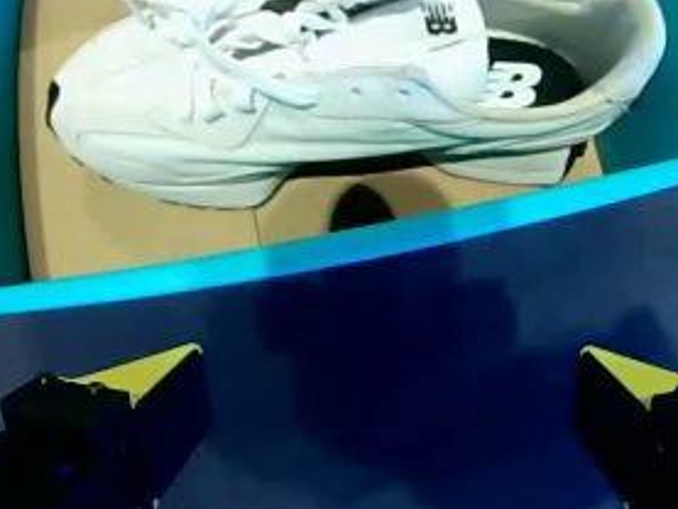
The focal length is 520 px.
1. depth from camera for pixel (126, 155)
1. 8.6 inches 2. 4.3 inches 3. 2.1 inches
1. 8.6 inches
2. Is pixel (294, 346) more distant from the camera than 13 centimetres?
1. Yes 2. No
1. Yes
